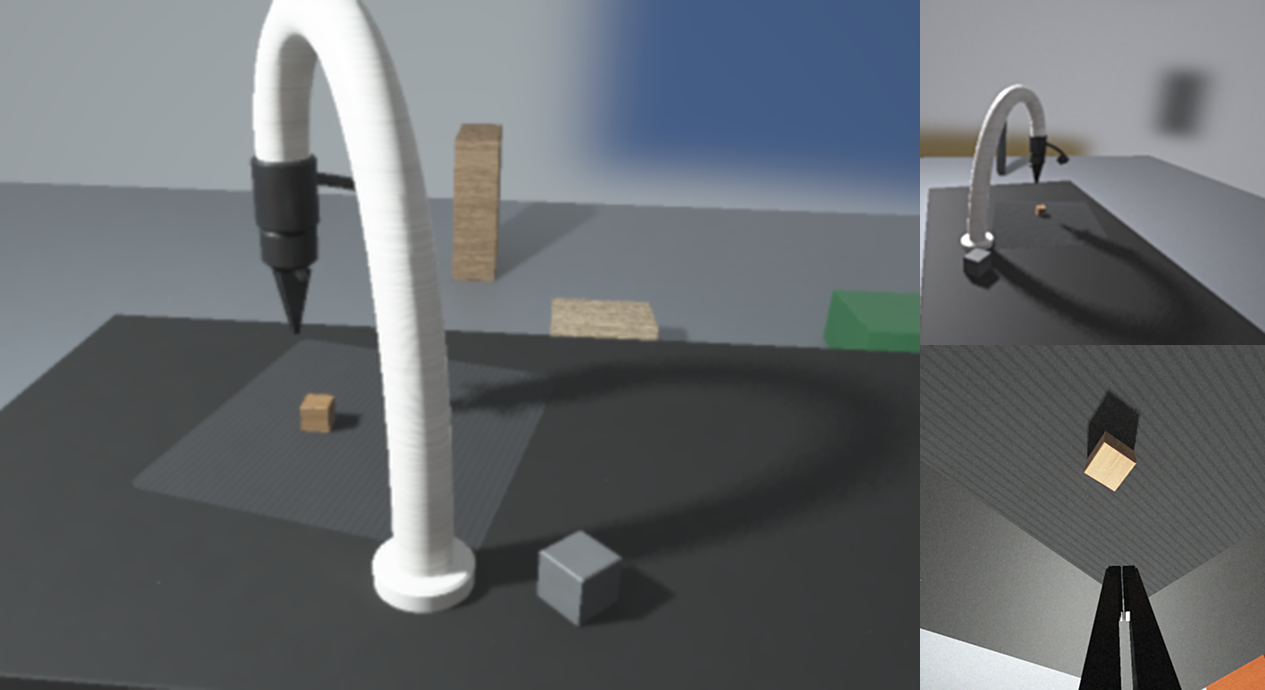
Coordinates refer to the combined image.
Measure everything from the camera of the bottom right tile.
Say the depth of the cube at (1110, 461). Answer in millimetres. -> I'd say 213 millimetres.
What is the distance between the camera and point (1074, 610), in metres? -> Estimated at 0.374 metres.
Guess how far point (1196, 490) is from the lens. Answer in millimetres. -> I'd say 256 millimetres.
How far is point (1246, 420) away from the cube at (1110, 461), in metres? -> Straight line: 0.127 metres.
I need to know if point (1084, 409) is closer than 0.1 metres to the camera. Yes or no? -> no
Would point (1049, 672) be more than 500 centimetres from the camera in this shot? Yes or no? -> no
